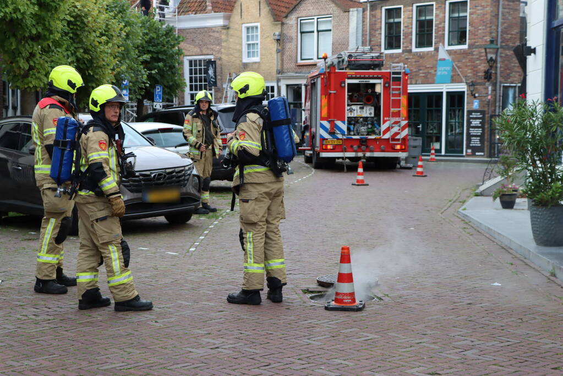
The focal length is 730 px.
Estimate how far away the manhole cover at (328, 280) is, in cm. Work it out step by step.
Edges: (316, 282), (336, 280)
Actual size ≈ 19.3 cm
Size in pixels = √((336 - 316)² + (282 - 280)²) = 20 px
Distance from the camera = focal length × actual size / size in pixels = 730 × 19.3 / 20 = 704.5 cm
